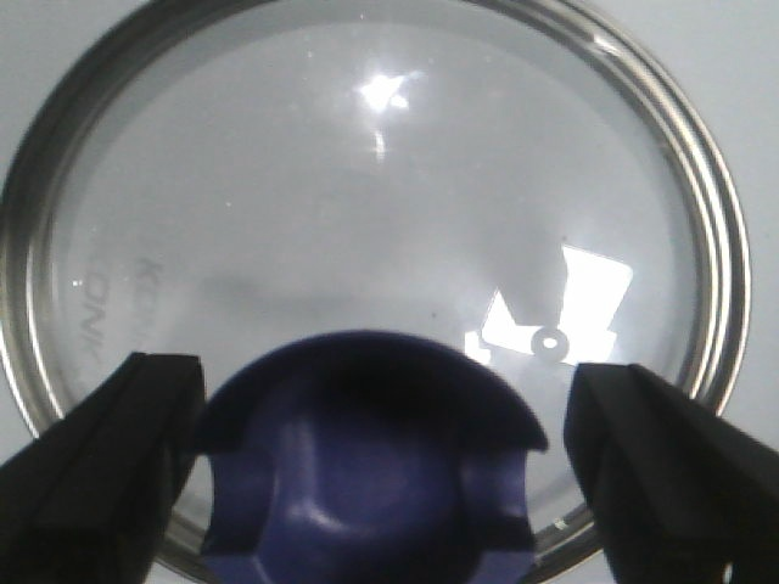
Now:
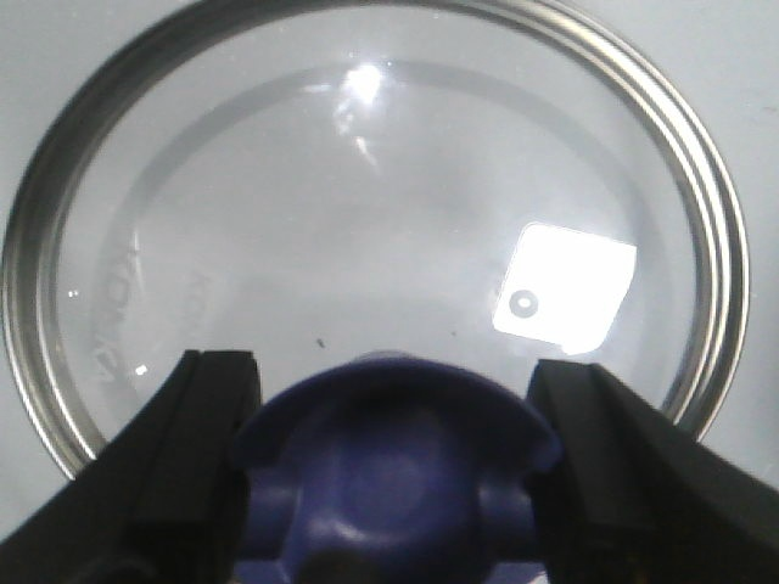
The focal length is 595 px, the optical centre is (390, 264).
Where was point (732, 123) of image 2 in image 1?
out of view
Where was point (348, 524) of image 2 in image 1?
moved
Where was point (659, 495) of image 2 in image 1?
on the gripper
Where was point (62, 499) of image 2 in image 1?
on the gripper
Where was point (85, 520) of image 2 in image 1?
on the gripper
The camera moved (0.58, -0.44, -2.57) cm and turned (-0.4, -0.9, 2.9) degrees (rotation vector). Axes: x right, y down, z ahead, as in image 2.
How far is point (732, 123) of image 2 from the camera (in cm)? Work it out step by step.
Same point in image 1: out of view, so can't triangulate
Estimated depth ≈ 15.6 cm
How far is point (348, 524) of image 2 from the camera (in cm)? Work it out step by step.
Same point in image 1: it moved, so can't triangulate
Estimated depth ≈ 9.2 cm
